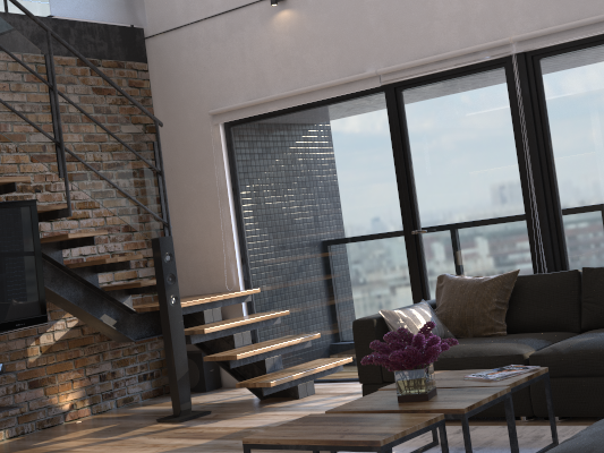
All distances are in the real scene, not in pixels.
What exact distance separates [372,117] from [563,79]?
4.81 ft

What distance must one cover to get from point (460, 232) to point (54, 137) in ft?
8.72

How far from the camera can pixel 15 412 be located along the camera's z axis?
7.08 meters

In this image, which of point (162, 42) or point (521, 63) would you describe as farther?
point (162, 42)

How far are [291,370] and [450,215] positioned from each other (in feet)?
4.97

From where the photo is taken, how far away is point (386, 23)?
680cm

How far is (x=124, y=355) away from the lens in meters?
7.82

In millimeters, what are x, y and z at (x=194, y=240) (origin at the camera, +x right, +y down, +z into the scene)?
(-846, 109, 8119)

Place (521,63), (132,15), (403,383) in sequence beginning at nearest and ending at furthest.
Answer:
(403,383)
(521,63)
(132,15)

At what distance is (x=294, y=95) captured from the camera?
24.1ft

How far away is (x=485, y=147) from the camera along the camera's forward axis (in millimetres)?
6487

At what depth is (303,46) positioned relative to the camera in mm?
7282

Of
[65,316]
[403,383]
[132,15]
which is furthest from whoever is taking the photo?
[132,15]

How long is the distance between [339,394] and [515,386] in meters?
2.75

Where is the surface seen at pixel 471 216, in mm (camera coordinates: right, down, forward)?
(1126, -63, 6592)

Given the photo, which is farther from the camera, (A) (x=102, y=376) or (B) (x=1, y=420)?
(A) (x=102, y=376)

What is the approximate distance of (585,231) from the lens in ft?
20.0

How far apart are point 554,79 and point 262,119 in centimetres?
241

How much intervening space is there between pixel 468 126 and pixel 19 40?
2.86 m

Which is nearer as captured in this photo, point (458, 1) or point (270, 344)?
point (458, 1)

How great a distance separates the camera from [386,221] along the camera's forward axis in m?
7.01

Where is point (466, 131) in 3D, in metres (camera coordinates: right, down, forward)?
(1.09, -0.63, 6.57)

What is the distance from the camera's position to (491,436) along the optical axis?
4.80 meters
